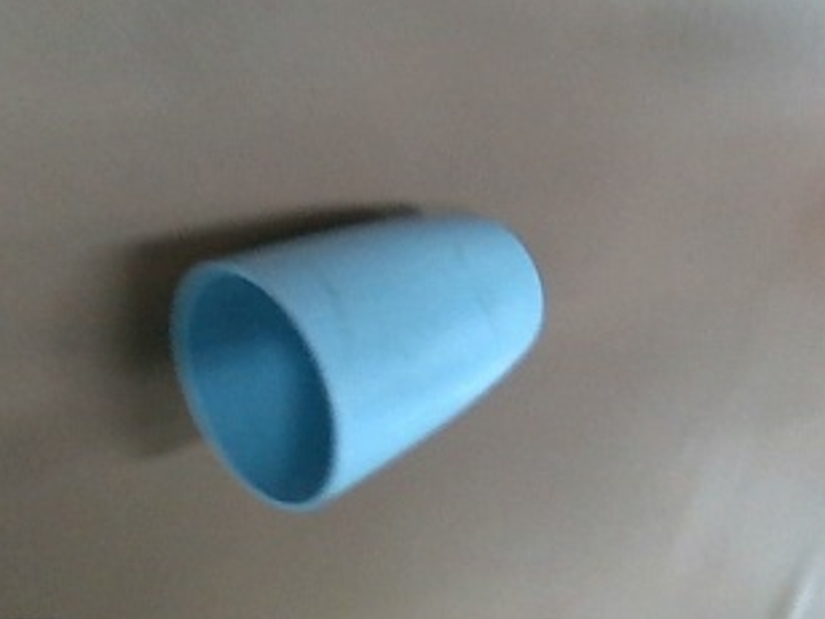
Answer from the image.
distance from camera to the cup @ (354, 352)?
About 0.28 m
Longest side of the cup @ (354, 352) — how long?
About 0.12 m
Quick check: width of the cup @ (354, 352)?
About 0.07 m
